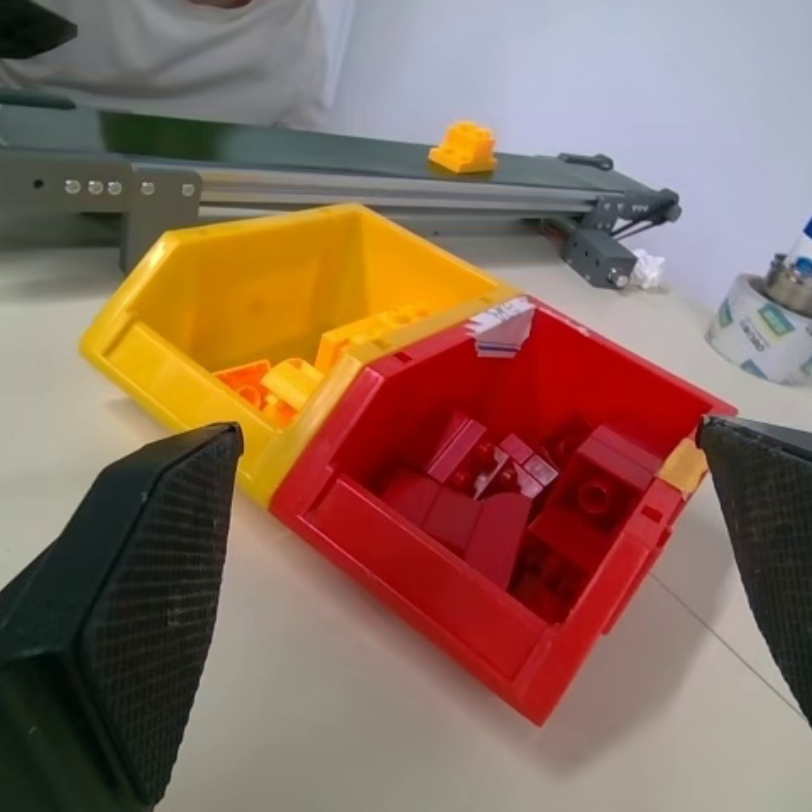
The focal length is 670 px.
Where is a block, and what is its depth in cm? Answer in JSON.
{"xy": [467, 151], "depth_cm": 56.4}
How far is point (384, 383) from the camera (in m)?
0.234
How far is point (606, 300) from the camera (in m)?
0.620
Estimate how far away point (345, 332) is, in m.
0.328
